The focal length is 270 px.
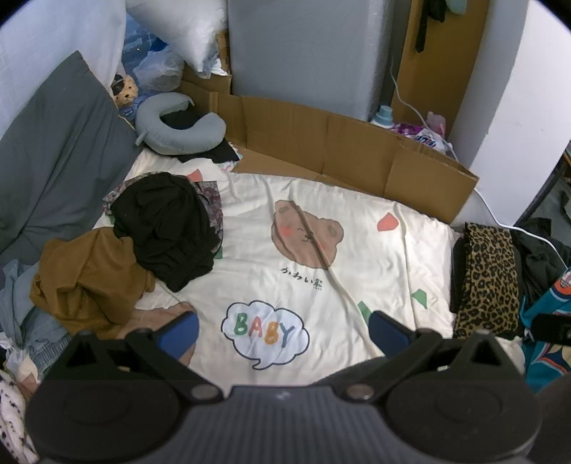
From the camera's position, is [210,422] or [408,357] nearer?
[210,422]

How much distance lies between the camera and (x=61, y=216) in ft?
1.747

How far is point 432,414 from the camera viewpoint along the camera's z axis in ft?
0.143

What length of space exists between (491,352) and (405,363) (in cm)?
3.5

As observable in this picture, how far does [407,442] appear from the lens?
37 millimetres

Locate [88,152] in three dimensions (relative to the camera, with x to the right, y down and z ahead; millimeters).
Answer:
(-530, -257, 553)

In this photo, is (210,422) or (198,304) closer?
(210,422)

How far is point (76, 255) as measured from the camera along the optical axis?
459 mm

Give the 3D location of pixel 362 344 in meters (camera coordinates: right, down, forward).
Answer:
(0.165, 0.203, 0.510)

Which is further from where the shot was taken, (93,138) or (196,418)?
(93,138)

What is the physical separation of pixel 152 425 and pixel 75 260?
59.1cm

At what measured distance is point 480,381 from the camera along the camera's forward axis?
0.050 metres

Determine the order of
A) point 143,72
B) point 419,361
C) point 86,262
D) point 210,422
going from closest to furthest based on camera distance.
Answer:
1. point 210,422
2. point 419,361
3. point 86,262
4. point 143,72

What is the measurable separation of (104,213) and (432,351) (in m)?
0.809

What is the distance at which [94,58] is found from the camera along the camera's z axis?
45.6 cm

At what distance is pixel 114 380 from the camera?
55 mm

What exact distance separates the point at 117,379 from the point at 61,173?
74.6 centimetres

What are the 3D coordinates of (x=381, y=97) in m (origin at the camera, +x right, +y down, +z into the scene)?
(0.274, -0.412, 0.621)

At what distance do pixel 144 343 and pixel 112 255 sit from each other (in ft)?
1.796

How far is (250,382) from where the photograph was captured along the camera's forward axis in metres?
0.473

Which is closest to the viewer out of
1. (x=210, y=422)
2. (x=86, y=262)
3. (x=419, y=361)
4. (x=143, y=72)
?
(x=210, y=422)

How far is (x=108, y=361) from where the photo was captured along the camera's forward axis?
64 millimetres

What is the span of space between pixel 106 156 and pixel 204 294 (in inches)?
19.04
